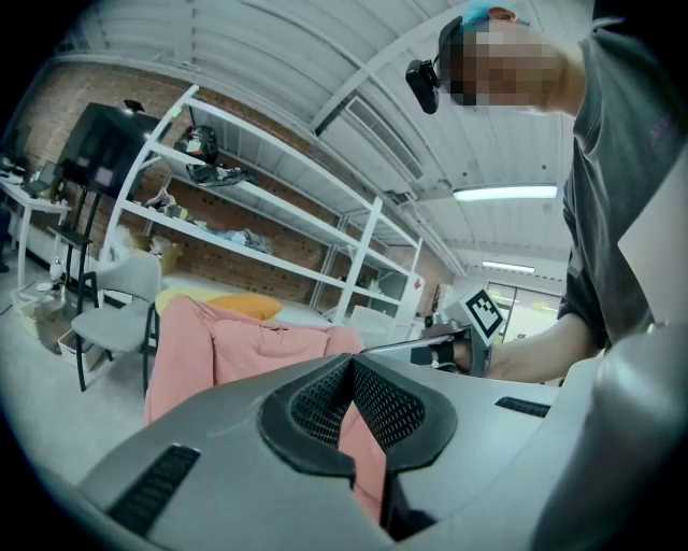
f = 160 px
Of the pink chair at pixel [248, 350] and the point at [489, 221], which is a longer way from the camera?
point at [489, 221]
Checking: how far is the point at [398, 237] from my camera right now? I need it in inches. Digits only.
86.7
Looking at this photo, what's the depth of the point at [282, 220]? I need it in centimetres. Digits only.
167.0
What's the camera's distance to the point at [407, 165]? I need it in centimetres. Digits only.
174.6
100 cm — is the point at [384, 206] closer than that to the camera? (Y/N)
N
